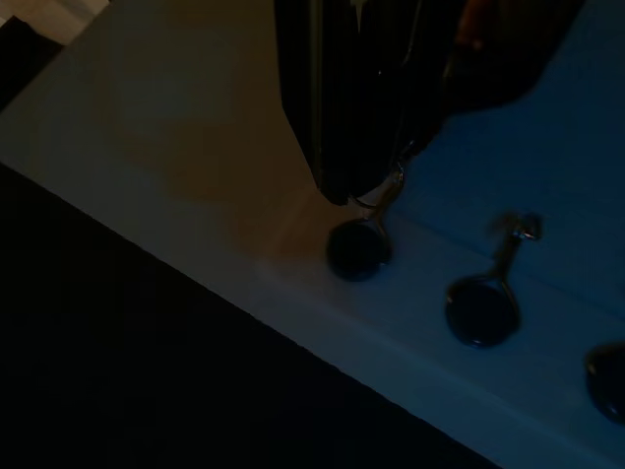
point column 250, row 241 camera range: 5.2 inches
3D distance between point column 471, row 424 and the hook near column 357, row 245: 2.4 inches
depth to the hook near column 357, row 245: 5.0 inches
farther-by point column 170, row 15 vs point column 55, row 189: 1.0 inches
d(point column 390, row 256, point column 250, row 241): 1.9 inches
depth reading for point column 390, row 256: 4.9 inches
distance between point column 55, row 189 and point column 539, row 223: 6.8 inches
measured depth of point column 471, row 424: 4.3 inches
